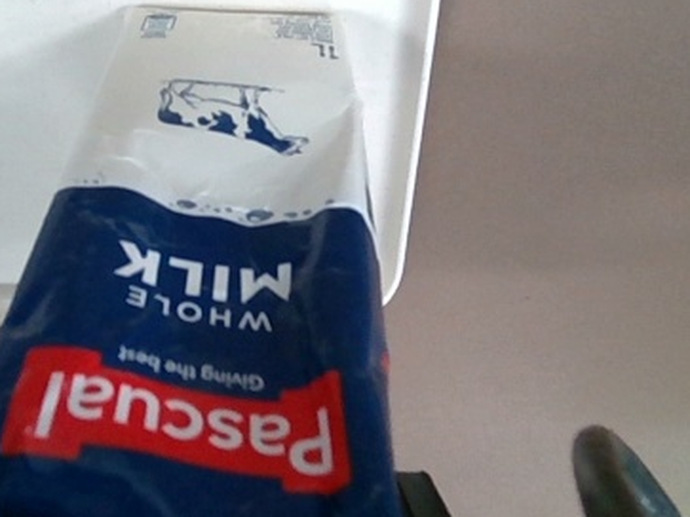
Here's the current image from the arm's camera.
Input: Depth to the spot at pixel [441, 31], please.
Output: ~26.5 cm
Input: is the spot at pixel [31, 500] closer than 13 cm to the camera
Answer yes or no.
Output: yes
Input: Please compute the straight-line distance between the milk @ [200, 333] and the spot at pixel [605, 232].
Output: ~23.5 cm
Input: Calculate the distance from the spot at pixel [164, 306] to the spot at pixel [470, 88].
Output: ~17.8 cm
